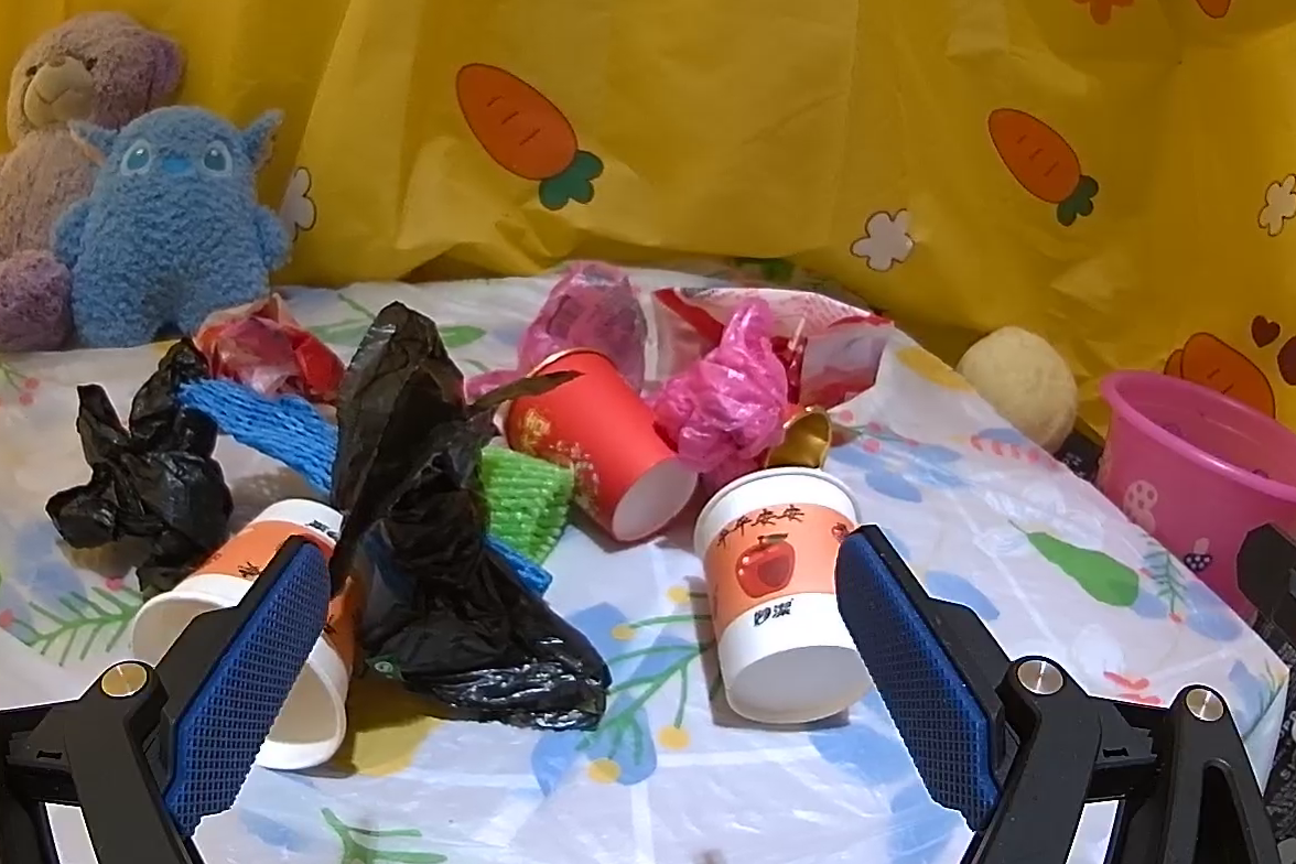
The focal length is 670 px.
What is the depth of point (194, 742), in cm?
6.2
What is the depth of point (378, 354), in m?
0.178
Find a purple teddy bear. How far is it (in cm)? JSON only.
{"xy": [31, 177], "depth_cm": 43.4}
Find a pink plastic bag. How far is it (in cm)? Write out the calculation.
Pixel: (725, 392)
Endpoints: (681, 455), (777, 355)
Size in pixels = √((777 - 681)² + (455 - 355)²) = 139 px
Real size ≈ 5.9 cm
Distance = focal length × real size / size in pixels = 670 × 5.9 / 139 = 28.4 cm
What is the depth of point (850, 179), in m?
0.526
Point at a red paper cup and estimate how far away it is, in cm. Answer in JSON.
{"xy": [598, 442], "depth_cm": 29.9}
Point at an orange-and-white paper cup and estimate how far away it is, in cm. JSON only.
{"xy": [308, 711], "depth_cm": 16.3}
